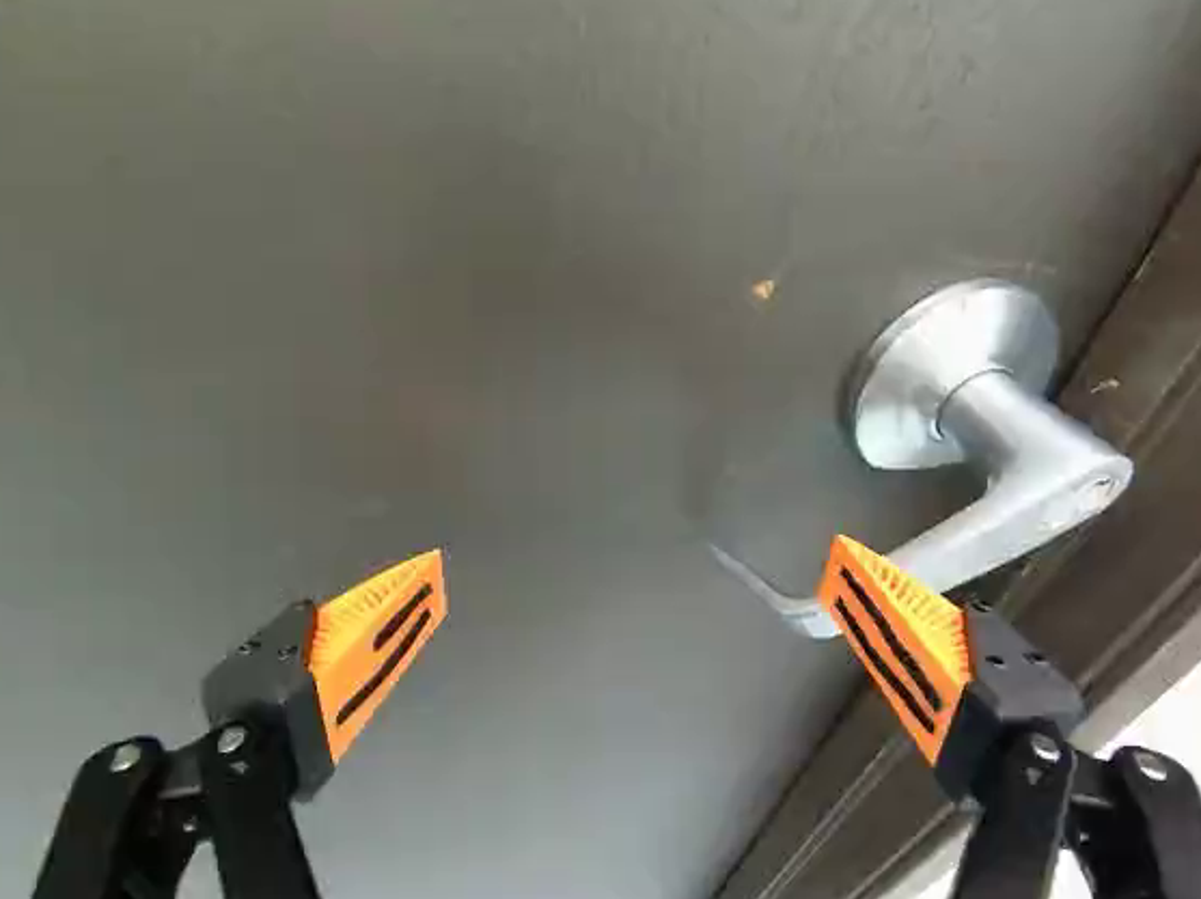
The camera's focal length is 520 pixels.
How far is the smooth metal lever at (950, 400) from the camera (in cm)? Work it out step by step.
Real size ~ 9.1 cm
Endpoints: (903, 313), (1030, 548)
Size in pixels = sqrt((1030 - 903)**2 + (548 - 313)**2) = 267 px
Distance from the camera = focal length * real size / size in pixels = 520 * 9.1 / 267 = 17.7 cm
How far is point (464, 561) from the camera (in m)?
0.22
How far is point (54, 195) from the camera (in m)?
0.13
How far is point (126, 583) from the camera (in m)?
0.20
